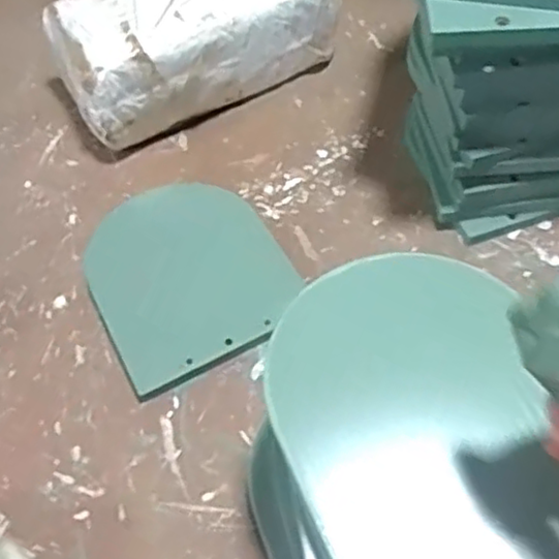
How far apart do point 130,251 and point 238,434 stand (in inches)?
6.99

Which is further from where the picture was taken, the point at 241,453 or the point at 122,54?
the point at 122,54

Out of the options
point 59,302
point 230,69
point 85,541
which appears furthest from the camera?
point 230,69

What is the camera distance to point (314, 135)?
649mm

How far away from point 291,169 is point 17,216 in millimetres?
245

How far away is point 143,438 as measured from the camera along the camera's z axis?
1.617 feet

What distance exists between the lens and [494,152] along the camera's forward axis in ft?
1.687

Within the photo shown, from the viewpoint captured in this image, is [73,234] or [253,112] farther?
[253,112]

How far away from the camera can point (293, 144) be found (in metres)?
0.645

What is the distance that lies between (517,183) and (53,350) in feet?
1.247

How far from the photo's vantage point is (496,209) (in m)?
0.563

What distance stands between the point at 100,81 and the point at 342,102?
0.231 meters

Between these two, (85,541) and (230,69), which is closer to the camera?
(85,541)

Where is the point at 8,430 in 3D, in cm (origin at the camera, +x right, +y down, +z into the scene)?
(-19.6, 10.9, 50.6)

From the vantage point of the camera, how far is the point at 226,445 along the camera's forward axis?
48.7cm

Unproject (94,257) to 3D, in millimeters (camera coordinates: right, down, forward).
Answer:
(-152, -18, 577)

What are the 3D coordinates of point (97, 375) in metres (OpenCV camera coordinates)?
(-0.136, 0.071, 0.523)

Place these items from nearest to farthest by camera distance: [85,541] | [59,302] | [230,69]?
[85,541]
[59,302]
[230,69]

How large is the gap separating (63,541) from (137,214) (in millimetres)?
267

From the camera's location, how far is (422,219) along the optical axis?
1.933ft

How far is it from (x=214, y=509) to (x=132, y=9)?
40.8 cm

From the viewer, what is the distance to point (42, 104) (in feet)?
2.258

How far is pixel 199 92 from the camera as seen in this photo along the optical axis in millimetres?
619
